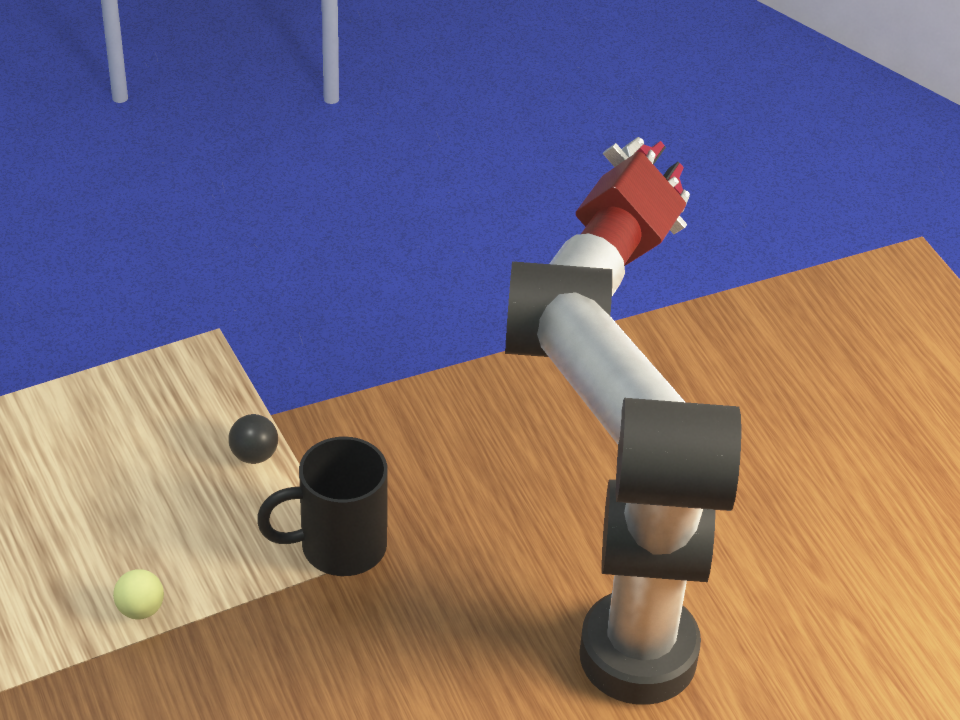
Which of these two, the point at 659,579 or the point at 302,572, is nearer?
the point at 659,579

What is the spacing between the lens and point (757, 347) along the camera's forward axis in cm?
183.8

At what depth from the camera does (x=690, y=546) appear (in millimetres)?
1433

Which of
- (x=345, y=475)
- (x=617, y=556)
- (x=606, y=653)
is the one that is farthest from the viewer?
(x=345, y=475)

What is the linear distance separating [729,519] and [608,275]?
11.60 inches

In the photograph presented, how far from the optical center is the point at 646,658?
1534 millimetres

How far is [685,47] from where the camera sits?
3.738 meters

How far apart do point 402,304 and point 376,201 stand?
261mm

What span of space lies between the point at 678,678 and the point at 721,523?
19.2 centimetres

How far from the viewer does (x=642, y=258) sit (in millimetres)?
3309

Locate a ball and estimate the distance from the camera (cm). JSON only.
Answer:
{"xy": [138, 594], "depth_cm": 156.0}

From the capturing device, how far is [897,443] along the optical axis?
1757 millimetres

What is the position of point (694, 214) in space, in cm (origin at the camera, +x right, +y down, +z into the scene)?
(36.8, -25.0, 339.4)

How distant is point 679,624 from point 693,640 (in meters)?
0.018

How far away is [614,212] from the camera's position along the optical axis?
1591mm

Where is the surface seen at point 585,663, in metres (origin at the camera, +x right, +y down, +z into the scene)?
(0.083, 0.239, 1.555)

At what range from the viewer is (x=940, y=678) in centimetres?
157.6

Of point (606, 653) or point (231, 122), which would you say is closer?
point (606, 653)
